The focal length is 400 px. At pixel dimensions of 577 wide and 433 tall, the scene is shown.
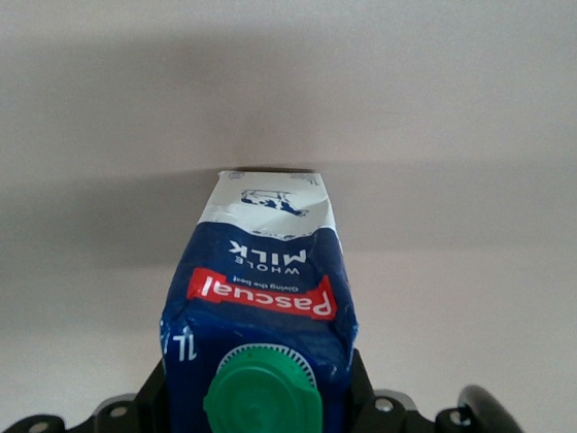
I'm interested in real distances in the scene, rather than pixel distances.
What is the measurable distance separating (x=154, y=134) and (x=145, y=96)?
2.7 centimetres

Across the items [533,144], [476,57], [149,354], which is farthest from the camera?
[149,354]

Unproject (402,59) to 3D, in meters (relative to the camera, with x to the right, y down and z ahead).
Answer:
(0.076, -0.105, 0.267)

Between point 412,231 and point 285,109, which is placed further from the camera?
point 412,231

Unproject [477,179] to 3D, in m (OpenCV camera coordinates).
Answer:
(0.146, -0.028, 0.308)

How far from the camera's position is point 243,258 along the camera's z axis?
170mm

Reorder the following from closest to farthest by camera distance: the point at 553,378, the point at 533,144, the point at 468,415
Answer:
1. the point at 468,415
2. the point at 533,144
3. the point at 553,378

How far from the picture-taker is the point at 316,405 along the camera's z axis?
11.8 centimetres

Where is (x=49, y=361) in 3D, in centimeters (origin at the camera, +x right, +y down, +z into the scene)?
(-23.0, 13.9, 37.9)

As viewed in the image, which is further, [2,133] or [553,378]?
[553,378]

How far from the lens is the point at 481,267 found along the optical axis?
345 mm

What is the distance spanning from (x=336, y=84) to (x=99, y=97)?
0.162m

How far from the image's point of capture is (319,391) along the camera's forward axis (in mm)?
122

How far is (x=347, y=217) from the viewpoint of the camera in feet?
1.047

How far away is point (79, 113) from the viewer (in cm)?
27.6

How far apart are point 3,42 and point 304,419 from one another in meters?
0.289

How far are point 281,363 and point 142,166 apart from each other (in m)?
0.220

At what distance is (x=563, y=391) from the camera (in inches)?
16.63

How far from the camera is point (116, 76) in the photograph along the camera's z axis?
26.6 centimetres

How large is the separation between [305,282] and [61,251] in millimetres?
255

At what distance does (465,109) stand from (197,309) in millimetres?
244

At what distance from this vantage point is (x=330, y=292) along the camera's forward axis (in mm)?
149

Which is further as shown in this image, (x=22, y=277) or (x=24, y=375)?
(x=24, y=375)
